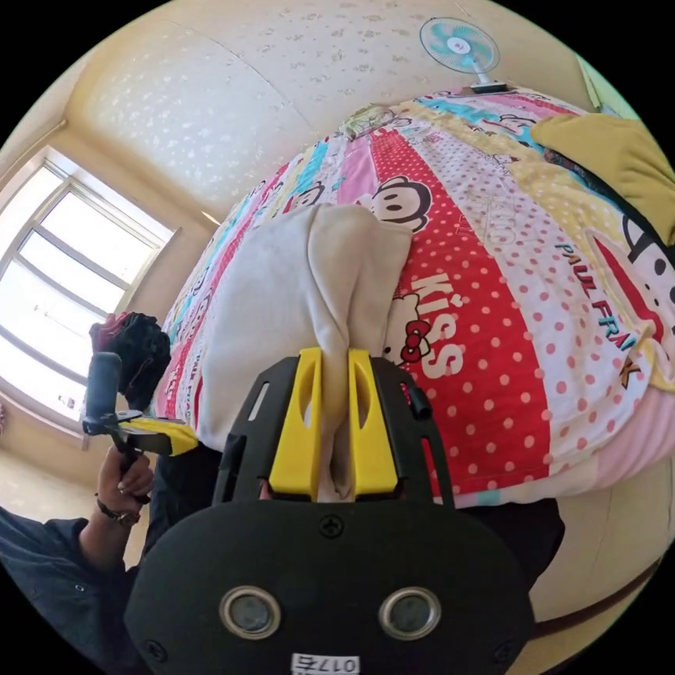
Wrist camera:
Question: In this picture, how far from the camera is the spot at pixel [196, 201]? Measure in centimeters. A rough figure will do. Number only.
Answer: 149

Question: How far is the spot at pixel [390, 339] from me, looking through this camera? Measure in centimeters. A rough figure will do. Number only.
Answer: 19

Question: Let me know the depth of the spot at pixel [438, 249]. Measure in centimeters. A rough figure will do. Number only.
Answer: 22

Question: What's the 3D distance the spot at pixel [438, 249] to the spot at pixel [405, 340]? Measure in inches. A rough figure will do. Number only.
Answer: 5

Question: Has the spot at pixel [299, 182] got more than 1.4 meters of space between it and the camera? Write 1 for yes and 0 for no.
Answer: 0

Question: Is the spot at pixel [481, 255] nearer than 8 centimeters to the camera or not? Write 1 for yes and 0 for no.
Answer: 0

